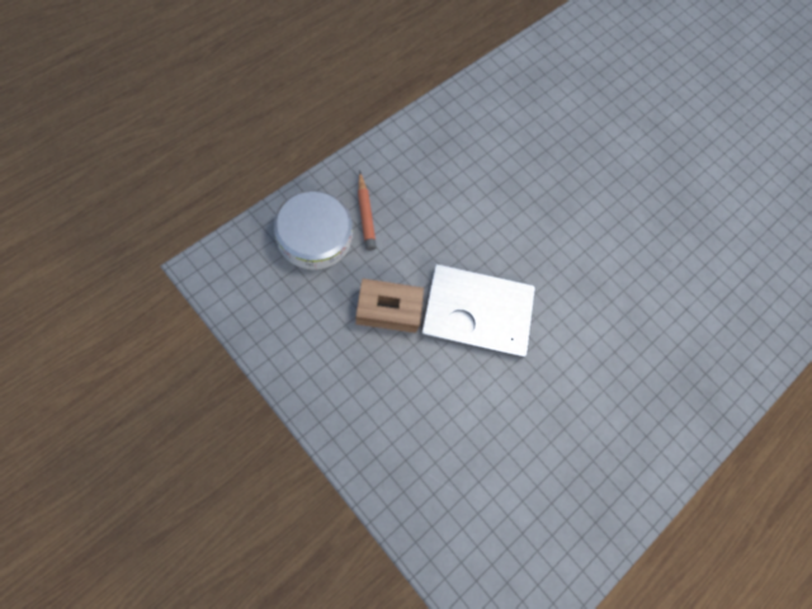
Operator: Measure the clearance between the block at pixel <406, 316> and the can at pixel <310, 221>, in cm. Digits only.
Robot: 4
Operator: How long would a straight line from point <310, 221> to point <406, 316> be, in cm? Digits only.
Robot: 15
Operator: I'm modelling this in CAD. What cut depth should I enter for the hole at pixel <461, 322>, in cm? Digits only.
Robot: 1
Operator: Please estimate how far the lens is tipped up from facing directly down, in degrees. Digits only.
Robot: 20
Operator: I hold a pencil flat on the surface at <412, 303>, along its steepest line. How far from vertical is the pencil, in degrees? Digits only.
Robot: 90
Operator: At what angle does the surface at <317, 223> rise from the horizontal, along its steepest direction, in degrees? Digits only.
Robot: 0
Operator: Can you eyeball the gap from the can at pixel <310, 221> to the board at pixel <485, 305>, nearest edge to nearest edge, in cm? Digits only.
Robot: 10
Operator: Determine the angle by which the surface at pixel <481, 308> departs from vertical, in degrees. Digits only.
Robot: 90
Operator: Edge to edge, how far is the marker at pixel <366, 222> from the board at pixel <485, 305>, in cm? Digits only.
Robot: 7
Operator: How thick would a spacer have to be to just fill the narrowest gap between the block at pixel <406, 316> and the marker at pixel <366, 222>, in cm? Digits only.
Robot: 4
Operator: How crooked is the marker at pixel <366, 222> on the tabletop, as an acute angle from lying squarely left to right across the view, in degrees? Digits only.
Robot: 81
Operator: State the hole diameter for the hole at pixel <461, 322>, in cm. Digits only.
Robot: 3
